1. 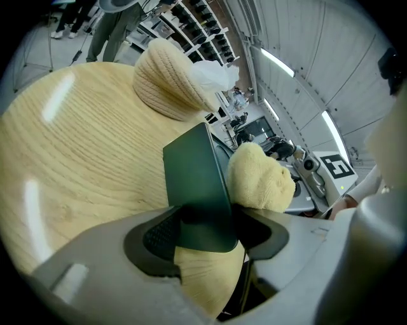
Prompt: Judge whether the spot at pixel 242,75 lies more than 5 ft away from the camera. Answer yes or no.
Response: Yes

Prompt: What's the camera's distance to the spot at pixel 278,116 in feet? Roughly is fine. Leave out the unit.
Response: 12

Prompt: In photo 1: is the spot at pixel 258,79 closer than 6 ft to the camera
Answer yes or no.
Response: No

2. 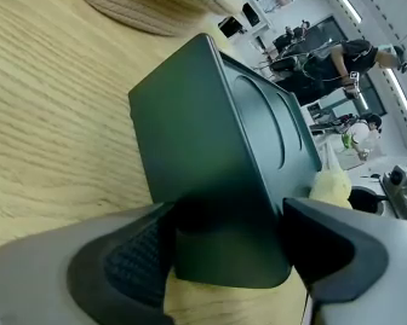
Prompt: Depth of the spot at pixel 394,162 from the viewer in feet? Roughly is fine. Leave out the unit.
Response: 12

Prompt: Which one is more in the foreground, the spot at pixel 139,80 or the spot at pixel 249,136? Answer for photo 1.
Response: spot at pixel 139,80

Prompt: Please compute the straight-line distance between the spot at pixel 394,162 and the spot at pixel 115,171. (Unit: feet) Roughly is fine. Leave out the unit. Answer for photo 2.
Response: 22

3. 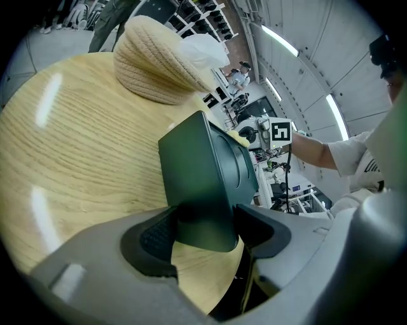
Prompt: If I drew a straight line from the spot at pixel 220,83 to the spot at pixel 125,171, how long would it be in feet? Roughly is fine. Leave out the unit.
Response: 6

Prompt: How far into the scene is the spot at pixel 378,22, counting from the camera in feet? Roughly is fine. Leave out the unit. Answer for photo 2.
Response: 7

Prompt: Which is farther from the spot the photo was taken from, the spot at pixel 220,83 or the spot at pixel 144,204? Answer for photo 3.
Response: spot at pixel 220,83

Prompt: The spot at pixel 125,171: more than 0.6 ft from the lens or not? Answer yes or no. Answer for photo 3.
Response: No

